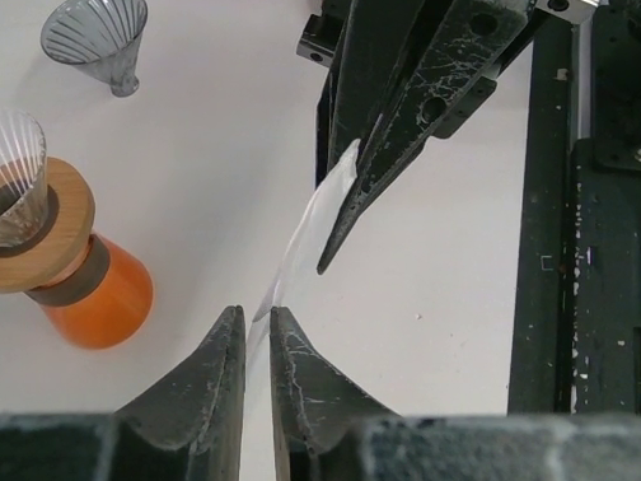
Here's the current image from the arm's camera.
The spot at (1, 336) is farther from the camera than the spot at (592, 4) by 11.0 in.
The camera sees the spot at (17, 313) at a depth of 18.1 in.
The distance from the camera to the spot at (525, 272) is 18.0 in.
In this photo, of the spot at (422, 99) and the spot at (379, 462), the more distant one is the spot at (422, 99).
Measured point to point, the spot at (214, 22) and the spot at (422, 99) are 20.1 in apart.
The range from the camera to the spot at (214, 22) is 24.7 in.
